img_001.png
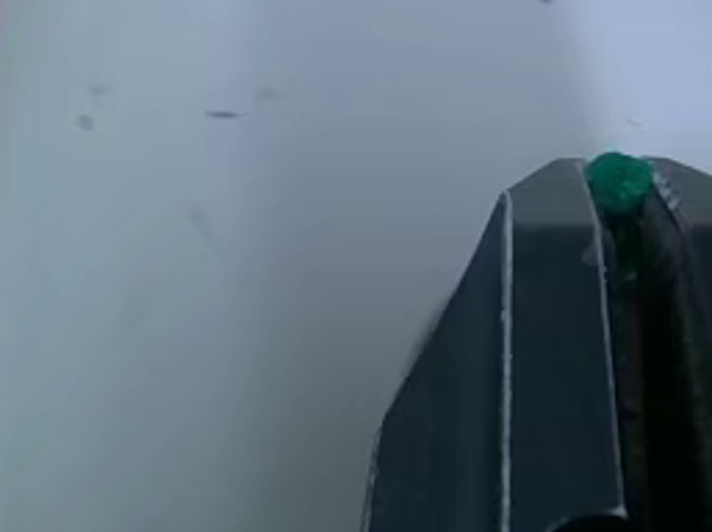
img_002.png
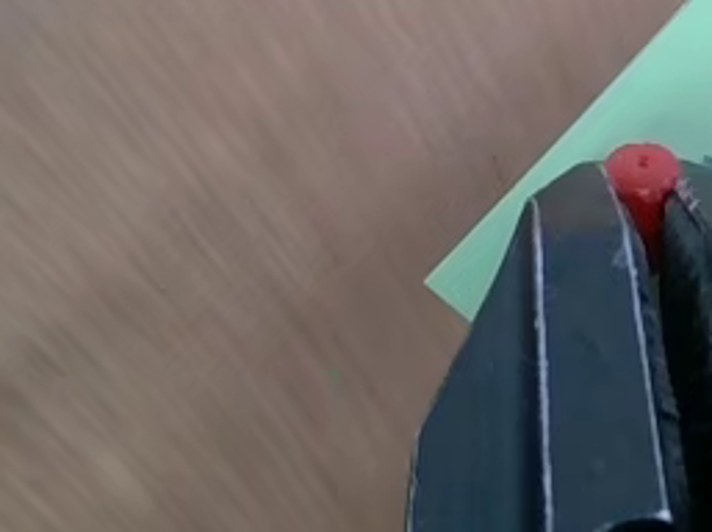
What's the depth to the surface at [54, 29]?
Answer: Somewhere near 17.1 cm.
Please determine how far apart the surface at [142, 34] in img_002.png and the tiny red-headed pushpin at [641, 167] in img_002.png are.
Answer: ~10.0 cm
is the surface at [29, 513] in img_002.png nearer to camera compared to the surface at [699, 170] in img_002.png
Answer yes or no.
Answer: No.
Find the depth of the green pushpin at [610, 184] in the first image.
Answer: It's roughly 9.1 cm from the lens.
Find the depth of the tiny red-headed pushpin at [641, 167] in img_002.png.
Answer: Looks like 9.0 cm.
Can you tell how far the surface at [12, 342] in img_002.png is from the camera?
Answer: Its depth is about 14.5 cm.
